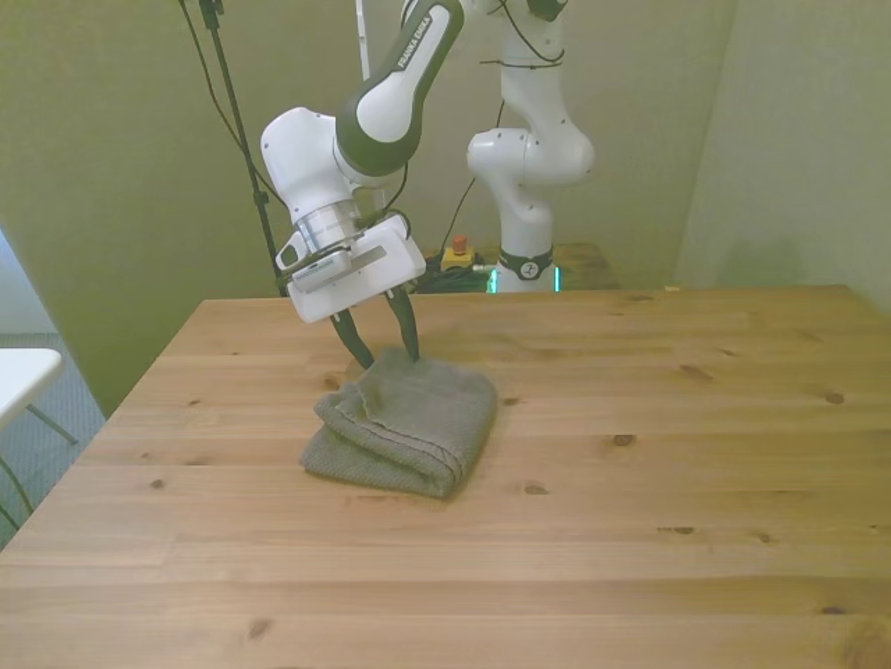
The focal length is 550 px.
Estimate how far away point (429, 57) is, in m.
0.65
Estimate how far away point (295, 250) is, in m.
0.71
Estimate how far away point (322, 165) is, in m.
0.68
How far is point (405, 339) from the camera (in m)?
0.72
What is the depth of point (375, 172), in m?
0.64
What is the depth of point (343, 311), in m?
0.76
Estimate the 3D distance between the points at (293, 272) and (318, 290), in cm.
4.1
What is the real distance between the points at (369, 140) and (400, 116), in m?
0.04
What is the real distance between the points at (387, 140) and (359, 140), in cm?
3.1
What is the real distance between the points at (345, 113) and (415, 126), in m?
0.08
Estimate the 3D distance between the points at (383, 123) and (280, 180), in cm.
15.9
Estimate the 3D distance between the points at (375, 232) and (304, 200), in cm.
9.6
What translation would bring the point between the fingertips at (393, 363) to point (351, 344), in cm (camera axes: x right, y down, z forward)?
-5.8, -2.5, 0.4
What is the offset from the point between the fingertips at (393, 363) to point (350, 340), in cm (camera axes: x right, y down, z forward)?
-6.0, -3.0, 0.2
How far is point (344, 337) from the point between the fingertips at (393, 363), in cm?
7.6
